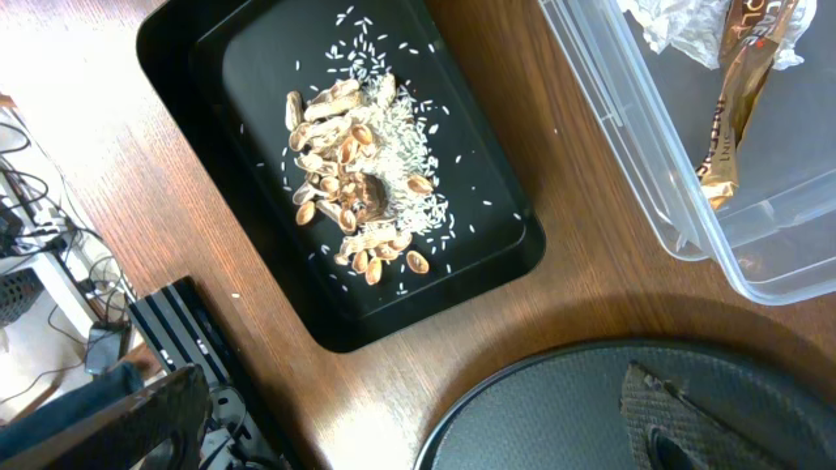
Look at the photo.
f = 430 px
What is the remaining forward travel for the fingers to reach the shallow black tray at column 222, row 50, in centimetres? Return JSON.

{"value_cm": 27.1}

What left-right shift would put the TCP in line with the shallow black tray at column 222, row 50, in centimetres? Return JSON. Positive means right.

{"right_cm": -14.6}

